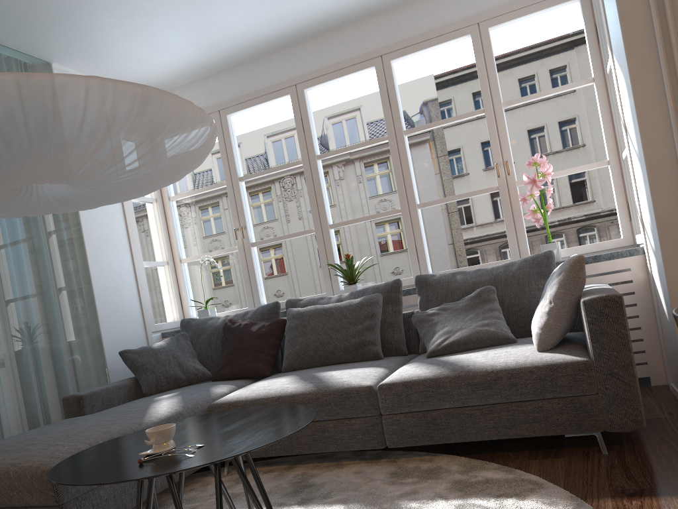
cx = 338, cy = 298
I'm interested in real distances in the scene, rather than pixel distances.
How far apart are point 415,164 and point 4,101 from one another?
5912 centimetres

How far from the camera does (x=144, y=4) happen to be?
354 cm

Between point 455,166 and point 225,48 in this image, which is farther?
point 455,166

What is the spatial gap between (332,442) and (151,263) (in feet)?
8.41

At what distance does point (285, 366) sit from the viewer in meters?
3.60

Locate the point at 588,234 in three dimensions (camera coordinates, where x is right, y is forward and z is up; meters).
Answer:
(22.44, 52.70, 5.72)

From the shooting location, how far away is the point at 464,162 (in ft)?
189

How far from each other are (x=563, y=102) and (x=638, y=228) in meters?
47.0

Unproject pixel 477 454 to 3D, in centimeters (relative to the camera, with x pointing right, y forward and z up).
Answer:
(64, 273, -73)

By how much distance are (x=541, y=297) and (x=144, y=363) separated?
247 centimetres

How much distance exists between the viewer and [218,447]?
5.56 ft

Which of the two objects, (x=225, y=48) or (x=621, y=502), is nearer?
(x=621, y=502)

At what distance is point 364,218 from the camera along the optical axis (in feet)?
14.2

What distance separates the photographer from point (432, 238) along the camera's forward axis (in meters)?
58.8

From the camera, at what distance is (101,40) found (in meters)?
3.87

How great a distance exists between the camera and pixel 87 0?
3.40 metres

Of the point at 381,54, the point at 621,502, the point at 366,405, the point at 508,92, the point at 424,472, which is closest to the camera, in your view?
the point at 621,502

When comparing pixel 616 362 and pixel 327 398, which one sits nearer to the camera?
pixel 616 362

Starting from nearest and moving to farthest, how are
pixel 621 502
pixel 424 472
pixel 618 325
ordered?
pixel 621 502 → pixel 618 325 → pixel 424 472

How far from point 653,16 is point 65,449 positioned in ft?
10.6

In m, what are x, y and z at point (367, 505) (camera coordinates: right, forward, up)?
(0.11, 2.31, -0.81)

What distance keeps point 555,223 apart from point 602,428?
182 feet

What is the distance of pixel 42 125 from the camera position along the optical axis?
1798mm
